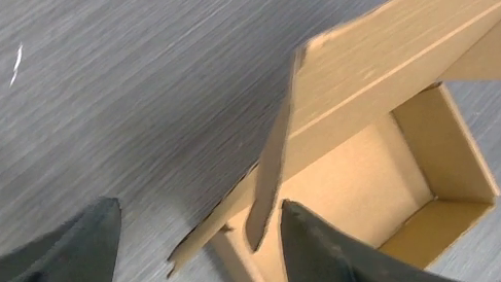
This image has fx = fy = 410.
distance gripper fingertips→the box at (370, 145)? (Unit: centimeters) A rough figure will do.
21 centimeters

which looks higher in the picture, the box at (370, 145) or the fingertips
the box at (370, 145)

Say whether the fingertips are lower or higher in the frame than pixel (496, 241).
higher

